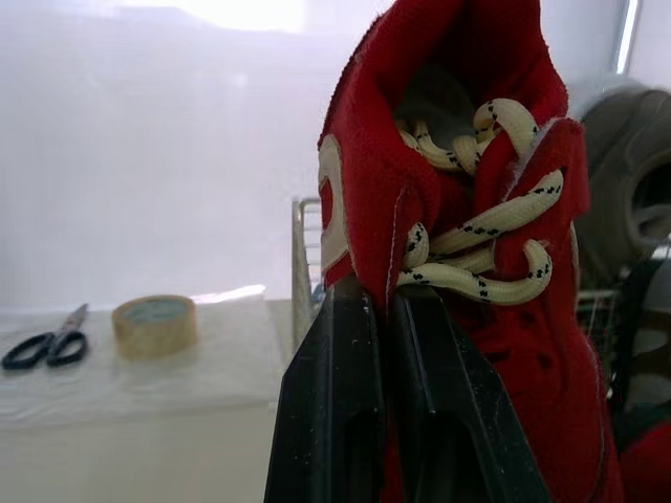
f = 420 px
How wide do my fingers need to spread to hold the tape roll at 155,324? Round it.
approximately 10 cm
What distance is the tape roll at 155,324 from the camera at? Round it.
approximately 51 cm
